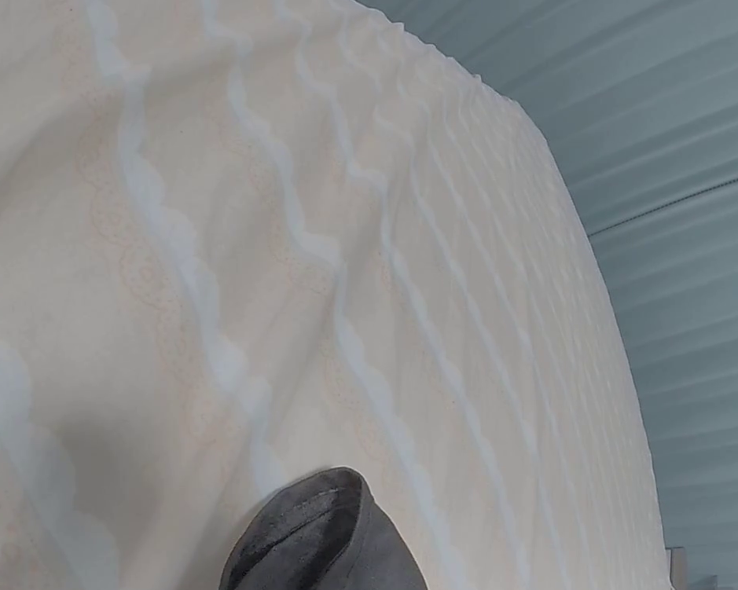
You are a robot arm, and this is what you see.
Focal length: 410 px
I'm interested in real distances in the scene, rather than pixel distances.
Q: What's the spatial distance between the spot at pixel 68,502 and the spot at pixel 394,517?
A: 14.4 cm
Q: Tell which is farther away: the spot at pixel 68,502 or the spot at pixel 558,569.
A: the spot at pixel 558,569
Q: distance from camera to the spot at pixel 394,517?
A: 17.6 cm
